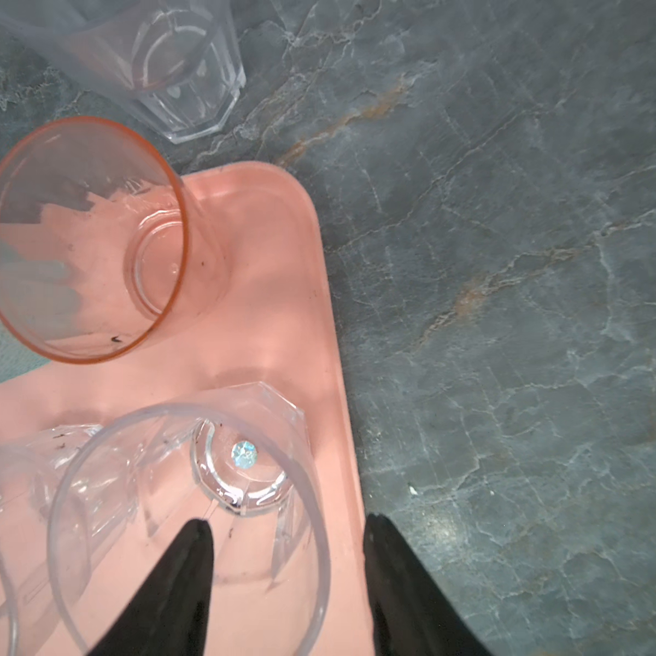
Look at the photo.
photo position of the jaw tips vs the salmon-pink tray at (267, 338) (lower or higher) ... Lower.
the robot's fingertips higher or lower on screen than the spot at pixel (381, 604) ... Higher.
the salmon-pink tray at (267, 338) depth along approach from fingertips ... 104 millimetres.
